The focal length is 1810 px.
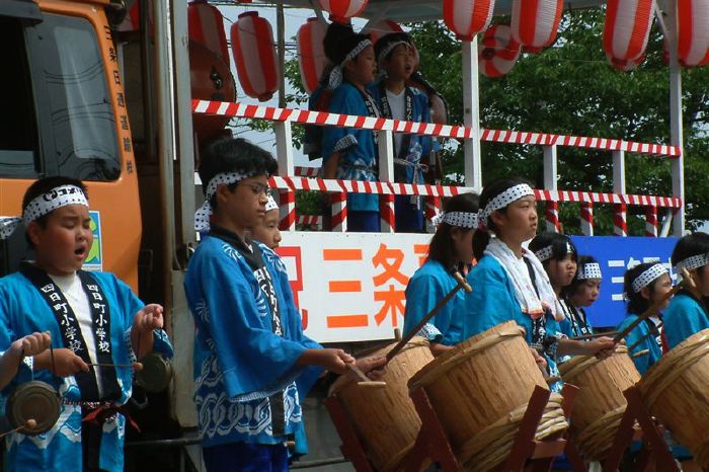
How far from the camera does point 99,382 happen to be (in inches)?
235

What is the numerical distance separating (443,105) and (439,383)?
5944 millimetres

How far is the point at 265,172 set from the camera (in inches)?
249

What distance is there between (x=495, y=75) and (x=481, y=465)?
10.7m

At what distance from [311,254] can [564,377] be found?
1574mm

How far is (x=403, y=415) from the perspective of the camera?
25.1 feet

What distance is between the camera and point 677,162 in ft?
49.7

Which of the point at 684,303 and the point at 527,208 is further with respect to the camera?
the point at 684,303

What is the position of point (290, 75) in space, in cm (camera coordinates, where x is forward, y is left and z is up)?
(2778, 99, 247)

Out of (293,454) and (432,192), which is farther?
(432,192)

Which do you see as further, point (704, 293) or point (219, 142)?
point (704, 293)

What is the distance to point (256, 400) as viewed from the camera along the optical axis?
5943mm

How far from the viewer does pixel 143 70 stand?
857 centimetres

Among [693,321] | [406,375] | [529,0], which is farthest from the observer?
[529,0]

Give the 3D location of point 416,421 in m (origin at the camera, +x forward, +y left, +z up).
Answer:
(7.68, -0.26, -0.79)

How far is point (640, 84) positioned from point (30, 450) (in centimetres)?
2177

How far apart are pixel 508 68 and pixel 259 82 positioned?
8.91ft

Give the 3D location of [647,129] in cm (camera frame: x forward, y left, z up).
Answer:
(2833, -460, 167)

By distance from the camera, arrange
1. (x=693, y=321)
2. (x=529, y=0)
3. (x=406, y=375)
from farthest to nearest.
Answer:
(x=529, y=0) → (x=693, y=321) → (x=406, y=375)

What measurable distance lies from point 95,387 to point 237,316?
0.54m

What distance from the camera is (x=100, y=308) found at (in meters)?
6.03

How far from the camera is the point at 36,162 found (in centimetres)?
725

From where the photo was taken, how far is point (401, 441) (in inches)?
302
